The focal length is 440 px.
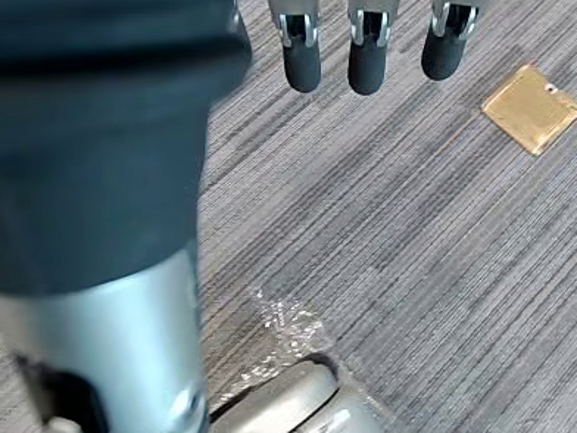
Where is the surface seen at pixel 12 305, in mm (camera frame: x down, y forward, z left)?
(15, 80, 45)

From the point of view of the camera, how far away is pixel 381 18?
0.490 feet

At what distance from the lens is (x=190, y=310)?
9.8 cm

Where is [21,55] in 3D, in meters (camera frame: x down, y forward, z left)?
(-0.020, 0.059, 0.033)

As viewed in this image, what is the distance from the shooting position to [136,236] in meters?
0.080

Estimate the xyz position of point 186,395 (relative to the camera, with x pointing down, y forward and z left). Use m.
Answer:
(0.041, 0.108, 0.023)

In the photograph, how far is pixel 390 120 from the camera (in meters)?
0.665

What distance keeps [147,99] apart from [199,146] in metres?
0.024

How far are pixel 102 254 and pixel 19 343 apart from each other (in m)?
0.021

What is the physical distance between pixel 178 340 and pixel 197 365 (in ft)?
0.067

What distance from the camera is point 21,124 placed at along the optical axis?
0.061m

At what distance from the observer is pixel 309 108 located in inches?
26.60

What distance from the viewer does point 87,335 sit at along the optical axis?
7.9 centimetres

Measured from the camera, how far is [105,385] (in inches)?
3.19

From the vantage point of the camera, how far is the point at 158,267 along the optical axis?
0.280 feet

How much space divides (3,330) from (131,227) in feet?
0.096

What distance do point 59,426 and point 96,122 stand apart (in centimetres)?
5.7
